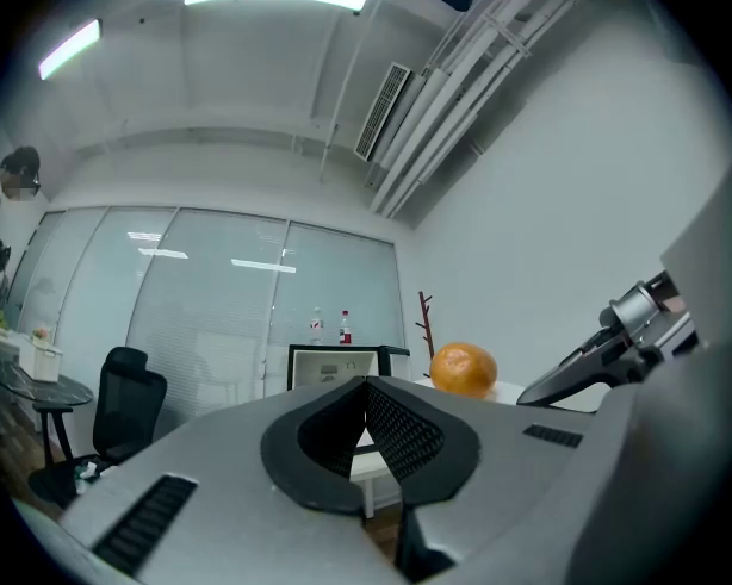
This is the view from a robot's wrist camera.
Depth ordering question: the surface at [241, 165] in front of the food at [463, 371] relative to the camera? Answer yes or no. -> No
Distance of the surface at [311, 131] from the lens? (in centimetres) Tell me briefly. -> The z-distance from the camera to the surface at [311, 131] is 147.5 centimetres.
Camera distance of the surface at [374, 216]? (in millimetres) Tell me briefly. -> The surface at [374, 216] has a depth from the camera of 1886 millimetres.
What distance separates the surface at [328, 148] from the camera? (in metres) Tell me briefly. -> The estimated depth of the surface at [328, 148] from the camera is 1.438 metres.
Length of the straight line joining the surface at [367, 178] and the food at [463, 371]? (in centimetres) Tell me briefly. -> The food at [463, 371] lies at a distance from the surface at [367, 178] of about 229.9 centimetres.
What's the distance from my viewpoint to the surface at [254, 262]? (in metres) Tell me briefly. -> Looking through the camera, the surface at [254, 262] is about 1.235 metres away.
